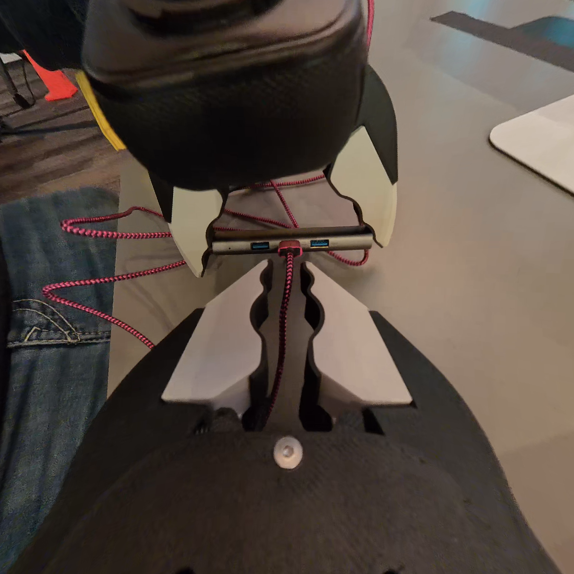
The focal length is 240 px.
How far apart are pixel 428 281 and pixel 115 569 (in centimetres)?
20.8

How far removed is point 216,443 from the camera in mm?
51

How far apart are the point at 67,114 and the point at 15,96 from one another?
0.66 meters

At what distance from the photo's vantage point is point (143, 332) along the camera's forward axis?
20.1 cm

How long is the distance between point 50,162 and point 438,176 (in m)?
2.70

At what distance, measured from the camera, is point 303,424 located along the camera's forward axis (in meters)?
0.15

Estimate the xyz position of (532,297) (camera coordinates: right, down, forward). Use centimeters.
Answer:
(17.2, 0.7, 16.9)

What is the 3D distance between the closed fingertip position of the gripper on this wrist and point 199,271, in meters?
0.07

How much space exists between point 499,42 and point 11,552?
77.0 cm

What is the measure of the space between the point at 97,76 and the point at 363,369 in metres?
0.09

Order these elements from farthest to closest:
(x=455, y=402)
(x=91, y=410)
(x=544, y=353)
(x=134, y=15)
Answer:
(x=91, y=410)
(x=544, y=353)
(x=455, y=402)
(x=134, y=15)

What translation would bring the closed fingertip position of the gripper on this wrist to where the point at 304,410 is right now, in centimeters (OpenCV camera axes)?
(1.1, 9.4, 0.2)

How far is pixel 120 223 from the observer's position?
0.903ft

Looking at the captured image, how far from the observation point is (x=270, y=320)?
0.621ft

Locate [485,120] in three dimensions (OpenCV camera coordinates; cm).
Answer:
(22.4, -18.9, 27.3)

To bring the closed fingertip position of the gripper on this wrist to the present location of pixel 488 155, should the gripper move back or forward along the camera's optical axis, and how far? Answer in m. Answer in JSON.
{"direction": "forward", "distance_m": 0.092}

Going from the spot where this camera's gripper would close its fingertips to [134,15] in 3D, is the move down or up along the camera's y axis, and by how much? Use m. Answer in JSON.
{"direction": "up", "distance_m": 0.028}

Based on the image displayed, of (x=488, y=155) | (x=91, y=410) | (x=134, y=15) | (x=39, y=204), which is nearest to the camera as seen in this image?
(x=134, y=15)

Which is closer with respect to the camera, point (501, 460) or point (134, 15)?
point (134, 15)

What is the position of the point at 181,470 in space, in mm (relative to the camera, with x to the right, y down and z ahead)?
(-21, 36, 47)

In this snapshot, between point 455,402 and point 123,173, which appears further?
point 123,173

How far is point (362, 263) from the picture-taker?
198 mm

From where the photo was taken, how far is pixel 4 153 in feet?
6.75

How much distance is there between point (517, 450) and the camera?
5.12 inches

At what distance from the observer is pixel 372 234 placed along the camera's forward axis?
0.17 metres

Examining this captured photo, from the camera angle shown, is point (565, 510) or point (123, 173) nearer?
point (565, 510)

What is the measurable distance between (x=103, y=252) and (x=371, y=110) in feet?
1.04
